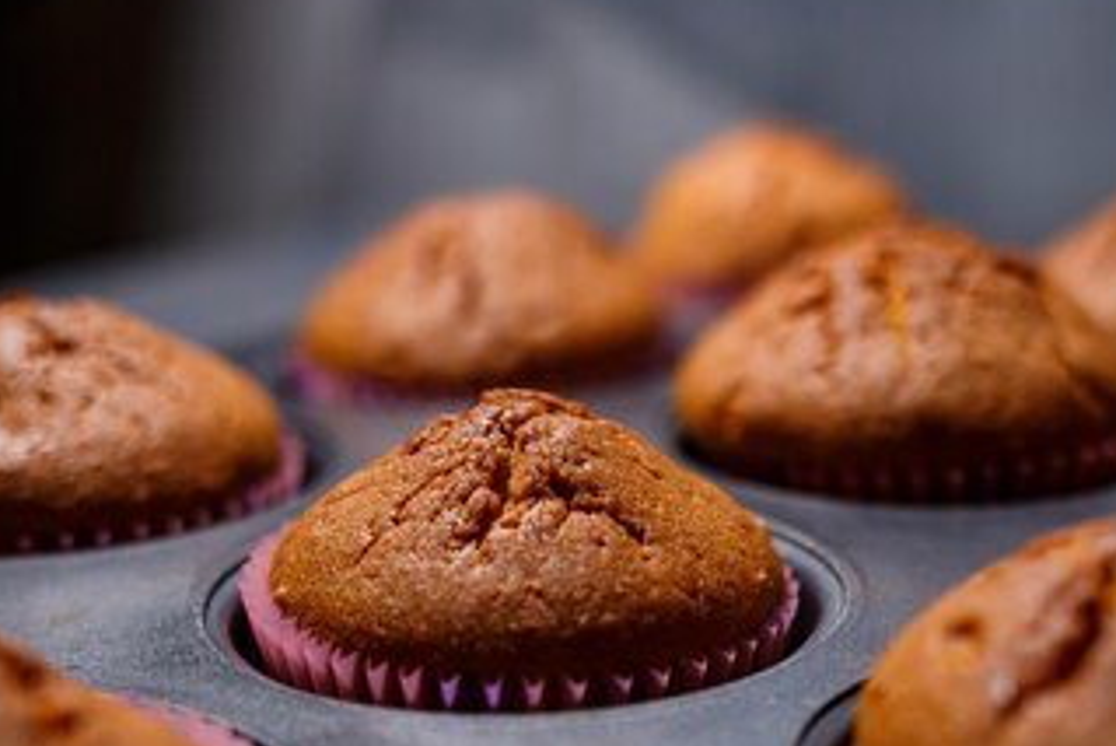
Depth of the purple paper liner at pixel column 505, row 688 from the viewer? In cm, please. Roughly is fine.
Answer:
That's 34 cm.
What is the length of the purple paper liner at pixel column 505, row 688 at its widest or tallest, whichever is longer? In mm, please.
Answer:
59 mm end to end.
